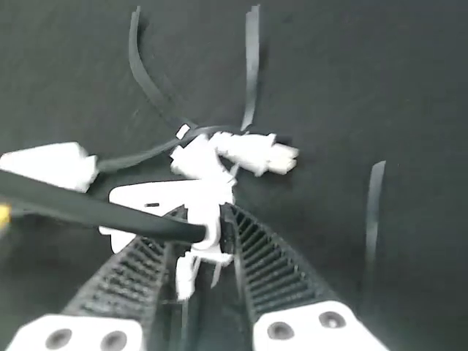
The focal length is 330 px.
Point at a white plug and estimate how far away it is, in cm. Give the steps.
Position in the image: (256, 151)
Edge pixels: (218, 153), (296, 156)
Apparent size = sqrt((296 - 218)^2 + (156 - 153)^2) = 78 px
Real size ≈ 5.0 cm
Distance from the camera = focal length * real size / apparent size = 330 * 5.0 / 78 = 21.2 cm
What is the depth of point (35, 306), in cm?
20.2
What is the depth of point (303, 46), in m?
0.25
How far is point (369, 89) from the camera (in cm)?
23.2
